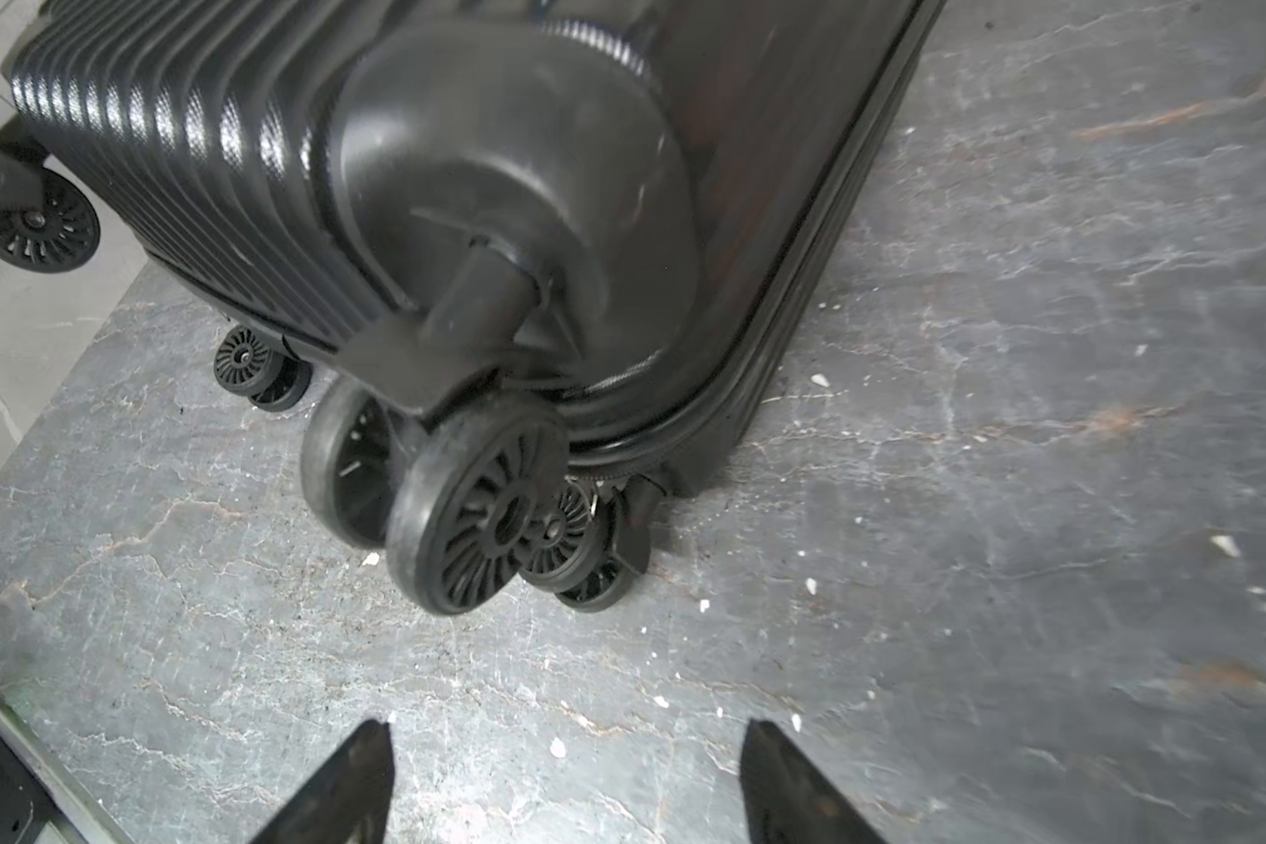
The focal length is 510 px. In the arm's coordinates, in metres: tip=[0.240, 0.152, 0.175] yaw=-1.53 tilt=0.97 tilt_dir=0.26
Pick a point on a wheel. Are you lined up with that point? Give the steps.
Wheel: at (487, 472)
Where the gripper would land, going straight down: (681, 734)
Offset right in the image ≈ -0.014 m
Offset up in the image ≈ 0.045 m
Image right, in the arm's axes = (cos(yaw), sin(yaw)) = (cos(-1.53), sin(-1.53)) = (0.041, -0.999)
Image up, in the arm's axes = (-sin(yaw), cos(yaw)) = (0.999, 0.041)
Move = offset right * image right + offset up * image up = -0.014 * (0.041, -0.999) + 0.045 * (0.999, 0.041) = (0.044, 0.016) m
Target = tip + move = (0.240, 0.152) + (0.044, 0.016) = (0.284, 0.168) m
Length of the move = sqrt(0.044^2 + 0.016^2) = 0.047 m
Lined up (within 0.02 m)? 0.047 >= 0.02, so no
